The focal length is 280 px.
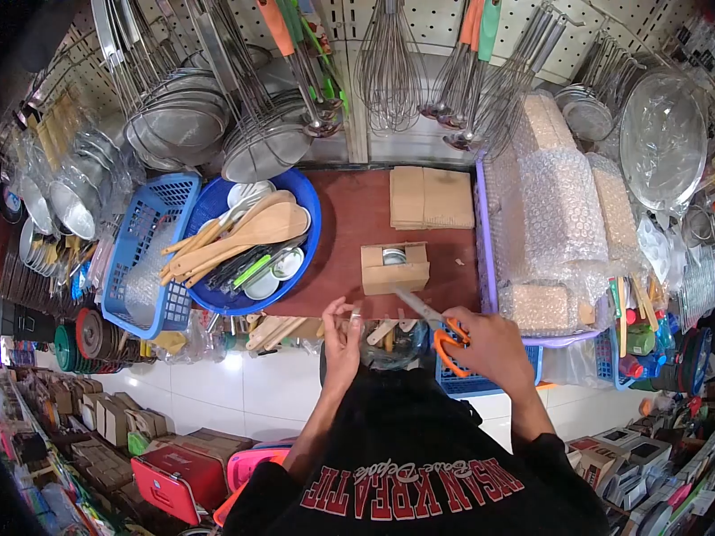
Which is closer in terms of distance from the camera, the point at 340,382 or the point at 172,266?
the point at 340,382

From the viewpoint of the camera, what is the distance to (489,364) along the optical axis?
0.295 meters

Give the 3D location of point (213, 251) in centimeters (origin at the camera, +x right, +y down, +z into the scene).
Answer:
(-29.8, -3.4, 51.3)

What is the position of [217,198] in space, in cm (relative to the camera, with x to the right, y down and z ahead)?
(-37.0, -18.2, 64.2)

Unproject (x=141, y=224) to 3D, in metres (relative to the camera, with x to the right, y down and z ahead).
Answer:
(-0.682, -0.135, 0.658)

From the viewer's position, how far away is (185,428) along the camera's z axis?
126.8 cm

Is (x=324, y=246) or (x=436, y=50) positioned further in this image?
(x=324, y=246)

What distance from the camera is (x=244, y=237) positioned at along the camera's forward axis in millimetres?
544

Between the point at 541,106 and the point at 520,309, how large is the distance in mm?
361

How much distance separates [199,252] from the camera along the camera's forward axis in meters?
0.501

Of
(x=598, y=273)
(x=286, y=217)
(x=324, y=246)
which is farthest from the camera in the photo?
(x=324, y=246)

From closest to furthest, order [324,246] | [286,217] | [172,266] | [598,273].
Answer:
1. [598,273]
2. [172,266]
3. [286,217]
4. [324,246]

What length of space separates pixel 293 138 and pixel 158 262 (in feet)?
1.782

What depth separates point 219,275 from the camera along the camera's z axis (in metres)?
0.576

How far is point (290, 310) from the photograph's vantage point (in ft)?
1.971

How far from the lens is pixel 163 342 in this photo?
0.887 metres

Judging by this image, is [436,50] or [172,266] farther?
[172,266]

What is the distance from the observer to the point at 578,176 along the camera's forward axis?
0.276 m

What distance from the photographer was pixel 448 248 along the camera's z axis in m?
0.643

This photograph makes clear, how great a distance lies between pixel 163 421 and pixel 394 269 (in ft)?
6.275

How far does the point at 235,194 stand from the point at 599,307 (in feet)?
2.866

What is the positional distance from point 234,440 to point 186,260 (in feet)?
4.249

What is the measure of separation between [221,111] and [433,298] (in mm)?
561
